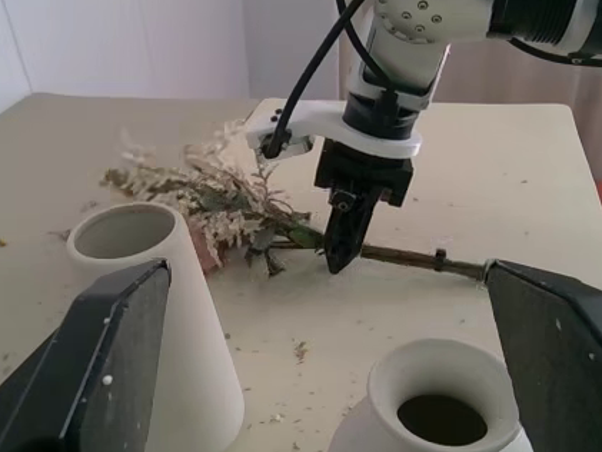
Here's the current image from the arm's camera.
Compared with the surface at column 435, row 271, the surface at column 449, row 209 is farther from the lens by 7 centimetres.
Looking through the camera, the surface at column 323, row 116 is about 40 centimetres away.
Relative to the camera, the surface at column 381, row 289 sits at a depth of 43 centimetres.
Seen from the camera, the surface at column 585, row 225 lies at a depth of 49 centimetres.
